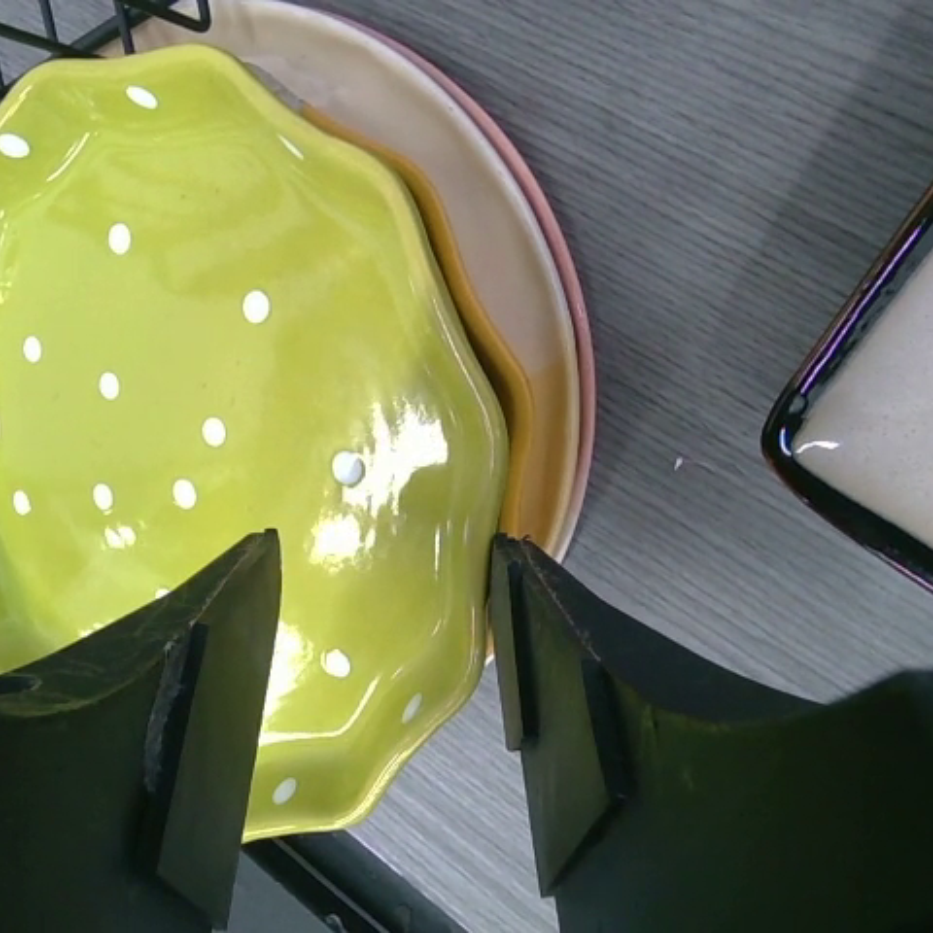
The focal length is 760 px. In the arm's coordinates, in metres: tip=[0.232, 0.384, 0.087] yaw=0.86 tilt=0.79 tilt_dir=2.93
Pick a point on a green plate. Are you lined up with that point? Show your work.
Green plate: pixel (177, 329)
Where the gripper would land, going straight down: (430, 529)
Error right in the image ≈ -0.071 m
Error up in the image ≈ 0.042 m
Image right, in the arm's axes = (cos(yaw), sin(yaw)) = (cos(0.86), sin(0.86)) = (0.652, 0.758)
Image up, in the arm's axes = (-sin(yaw), cos(yaw)) = (-0.758, 0.652)
Move = error right × image right + error up × image up = -0.071 × (0.652, 0.758) + 0.042 × (-0.758, 0.652) = (-0.078, -0.026) m
New position = tip + move = (0.232, 0.384) + (-0.078, -0.026) = (0.154, 0.358) m
Length of the move = √((-0.078)² + (-0.026)²) = 0.082 m
Lined up (within 0.02 m)? 0.082 ≥ 0.02, so no
